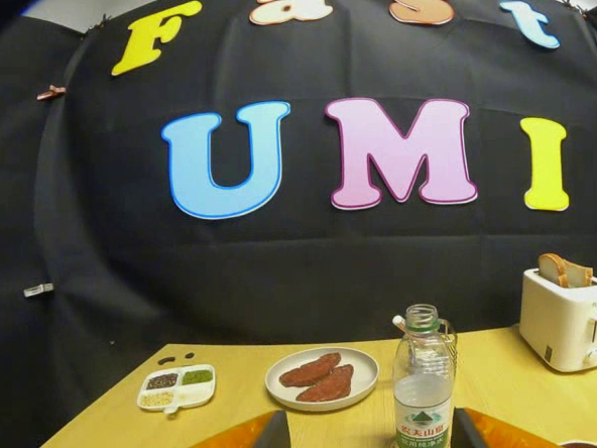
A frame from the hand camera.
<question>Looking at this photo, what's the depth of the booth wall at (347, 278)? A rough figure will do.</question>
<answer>28 inches.</answer>
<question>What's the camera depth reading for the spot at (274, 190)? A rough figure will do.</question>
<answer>29 inches.</answer>
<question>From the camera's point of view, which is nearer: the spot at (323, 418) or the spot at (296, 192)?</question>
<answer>The spot at (323, 418).</answer>
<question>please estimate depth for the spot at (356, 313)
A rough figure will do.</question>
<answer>28 inches.</answer>
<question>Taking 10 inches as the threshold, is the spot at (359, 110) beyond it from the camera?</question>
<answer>Yes.</answer>
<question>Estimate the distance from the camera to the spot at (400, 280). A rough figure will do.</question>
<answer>28 inches.</answer>
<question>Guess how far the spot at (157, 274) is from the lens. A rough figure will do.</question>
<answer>31 inches.</answer>
